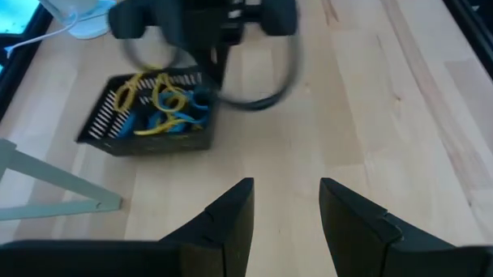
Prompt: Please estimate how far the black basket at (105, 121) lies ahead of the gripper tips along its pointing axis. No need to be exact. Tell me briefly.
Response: 225 millimetres.

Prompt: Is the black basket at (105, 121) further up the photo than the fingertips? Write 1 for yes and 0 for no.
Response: 1.

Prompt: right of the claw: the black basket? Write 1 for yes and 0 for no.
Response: 0

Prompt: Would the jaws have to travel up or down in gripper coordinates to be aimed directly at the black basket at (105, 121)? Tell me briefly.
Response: You'd move down.

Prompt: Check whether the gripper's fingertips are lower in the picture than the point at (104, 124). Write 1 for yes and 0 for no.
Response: 1.

